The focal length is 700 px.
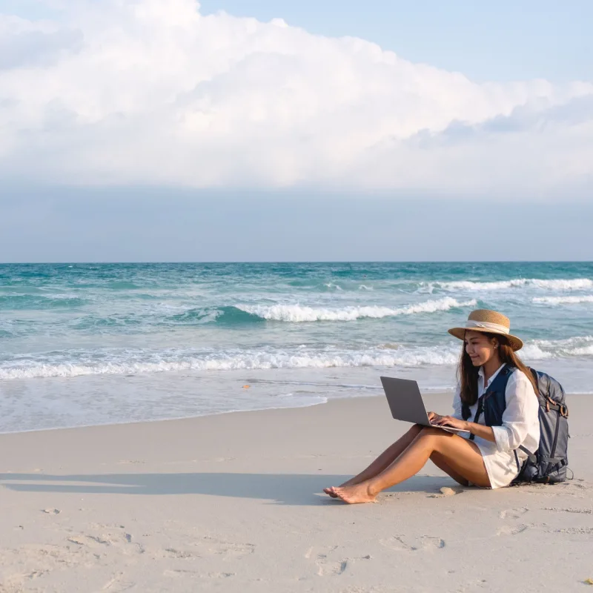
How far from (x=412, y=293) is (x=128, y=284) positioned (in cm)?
1152

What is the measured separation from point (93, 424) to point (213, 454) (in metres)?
1.80

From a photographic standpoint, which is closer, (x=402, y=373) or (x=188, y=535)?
(x=188, y=535)

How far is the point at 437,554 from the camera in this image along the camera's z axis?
3283 millimetres

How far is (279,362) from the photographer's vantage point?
1100 centimetres

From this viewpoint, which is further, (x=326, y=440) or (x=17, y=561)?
(x=326, y=440)

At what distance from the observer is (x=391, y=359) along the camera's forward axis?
1129 cm

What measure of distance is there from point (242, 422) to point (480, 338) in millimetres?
3240

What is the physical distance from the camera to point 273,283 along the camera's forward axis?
3203cm

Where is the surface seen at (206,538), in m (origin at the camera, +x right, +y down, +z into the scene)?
(-0.45, 1.22, 3.52)

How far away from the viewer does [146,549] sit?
3352 mm

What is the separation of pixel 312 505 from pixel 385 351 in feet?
26.4

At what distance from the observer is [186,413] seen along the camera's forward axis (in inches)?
288

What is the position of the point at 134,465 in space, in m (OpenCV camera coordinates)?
(-1.20, 1.26, 5.18)

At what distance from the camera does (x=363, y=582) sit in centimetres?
297

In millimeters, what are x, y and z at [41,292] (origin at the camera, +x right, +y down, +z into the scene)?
(-8887, -142, 24234)

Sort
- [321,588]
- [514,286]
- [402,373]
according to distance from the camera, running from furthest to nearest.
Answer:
[514,286] → [402,373] → [321,588]

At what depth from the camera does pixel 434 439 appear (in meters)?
4.06

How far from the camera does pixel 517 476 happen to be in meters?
4.34

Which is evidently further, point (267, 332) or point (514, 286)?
point (514, 286)

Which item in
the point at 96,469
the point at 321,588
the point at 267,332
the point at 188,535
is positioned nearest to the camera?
the point at 321,588

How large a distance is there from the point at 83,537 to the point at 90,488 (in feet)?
3.22

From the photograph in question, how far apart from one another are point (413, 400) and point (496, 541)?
2.87 ft
